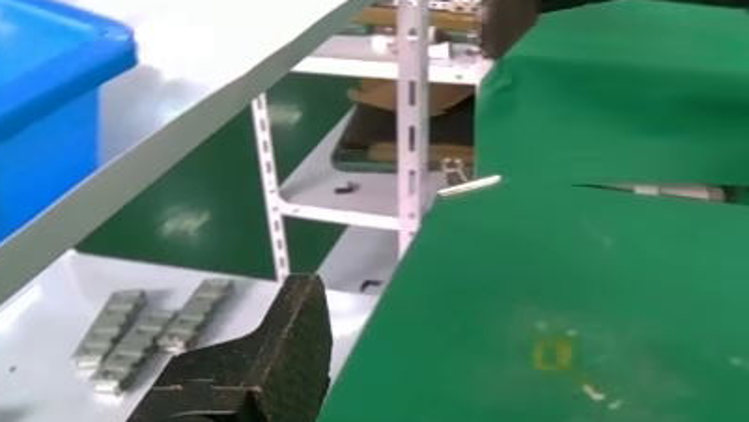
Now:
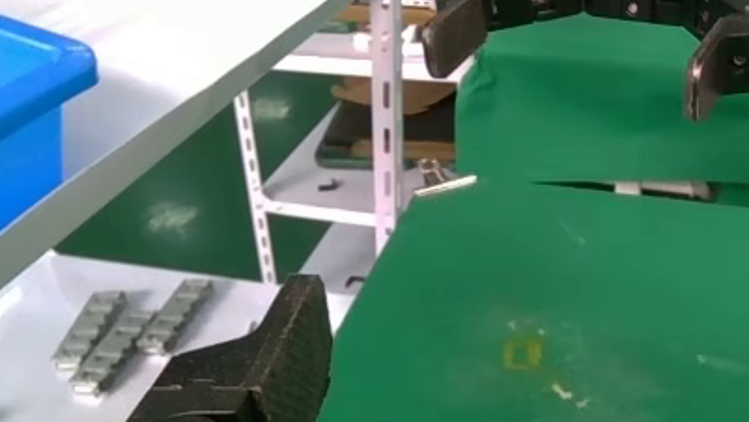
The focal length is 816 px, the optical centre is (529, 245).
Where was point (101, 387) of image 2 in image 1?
[122, 386]
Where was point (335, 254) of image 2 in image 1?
[351, 257]
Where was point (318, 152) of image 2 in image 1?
[334, 155]
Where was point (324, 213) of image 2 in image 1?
[340, 216]
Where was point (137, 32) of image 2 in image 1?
[165, 25]
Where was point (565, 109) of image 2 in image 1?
[585, 111]
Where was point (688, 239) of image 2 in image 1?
[717, 241]
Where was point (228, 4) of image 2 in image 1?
out of view
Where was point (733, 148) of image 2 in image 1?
out of view
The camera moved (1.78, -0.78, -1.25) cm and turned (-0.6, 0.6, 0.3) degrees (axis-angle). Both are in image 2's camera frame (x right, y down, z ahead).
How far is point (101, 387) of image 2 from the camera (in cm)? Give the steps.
Match in image 1: (122, 386)
Lens distortion: small
With the camera's turn undone = (122, 386) rotated by (0.6, -0.6, -0.3) degrees = (113, 380)
Disparity in x = 113 - 101 = 12 px
Pixels from centre = 113 - 529 = -416 px
Depth = (focal length * move right - pixels from centre * move ahead) / disparity = (816 * 1.78 - (-416) * (-1.25)) / 12 = (1452.48 - 520) / 12 = 932.48 / 12 = 77.7 cm
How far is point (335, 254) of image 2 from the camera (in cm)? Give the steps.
Match in image 1: (351, 257)
Lens distortion: small
With the camera's turn undone = (351, 257) rotated by (0.6, -0.6, -0.3) degrees = (342, 249)
Disparity in x = 342 - 335 = 7 px, too small to triangulate
Estimated depth ≈ 195.1 cm
